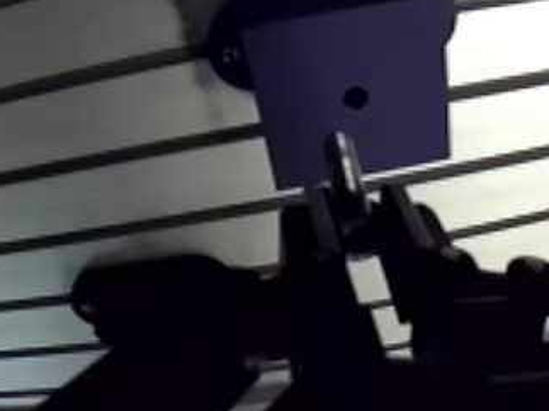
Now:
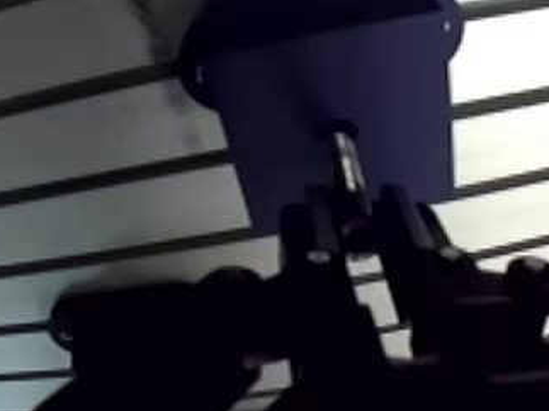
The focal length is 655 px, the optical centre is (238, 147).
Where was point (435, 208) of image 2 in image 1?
[431, 184]
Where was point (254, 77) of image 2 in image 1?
[282, 48]
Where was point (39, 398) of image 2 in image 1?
[54, 374]
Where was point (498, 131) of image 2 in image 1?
[490, 113]
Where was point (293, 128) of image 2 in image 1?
[314, 94]
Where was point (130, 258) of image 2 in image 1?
[151, 231]
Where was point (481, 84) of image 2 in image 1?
[474, 69]
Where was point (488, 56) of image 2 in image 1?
[480, 44]
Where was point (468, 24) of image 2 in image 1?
[460, 15]
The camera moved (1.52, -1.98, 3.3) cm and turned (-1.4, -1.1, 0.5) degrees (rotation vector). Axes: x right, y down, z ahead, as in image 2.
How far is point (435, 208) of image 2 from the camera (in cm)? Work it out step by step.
Match in image 1: (431, 184)
Lens distortion: too large to triangulate
Depth by eye: about 32.5 cm
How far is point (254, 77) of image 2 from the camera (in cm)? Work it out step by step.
Match in image 1: (282, 48)
Lens distortion: small
With the camera's turn undone = (282, 48) rotated by (1.4, 1.1, -0.5) degrees = (294, 31)
Disparity in y = 31 - 77 = -46 px
Pixels from centre = 31 - 147 = -116 px
Depth = (focal length * move down - pixels from centre * move ahead) / disparity = (655 * (-1.98) - (-116) * 3.3) / (-46) = (-1296.9 - (-382.8)) / (-46) = -914.1 / (-46) = 19.9 cm
